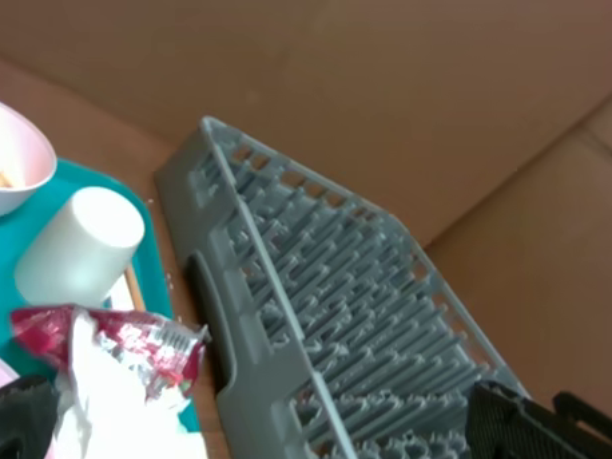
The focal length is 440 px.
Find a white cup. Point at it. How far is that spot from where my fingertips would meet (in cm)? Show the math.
Where the fingertips would meet: pixel (257, 396), depth ≈ 9.5 cm
White cup: pixel (75, 261), depth ≈ 30.2 cm
Forward = object depth - fingertip depth = 30.2 - 9.5 = 20.7 cm
Right of the fingertips ≈ -12.9 cm
Down from the fingertips ≈ -2.0 cm
Straight-line distance = √(forward² + right² + down²) = √(20.7² + (-12.9)² + (-2.0)²) = 24.5 cm
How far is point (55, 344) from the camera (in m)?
0.271
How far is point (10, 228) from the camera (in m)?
0.354
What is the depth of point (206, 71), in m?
0.607
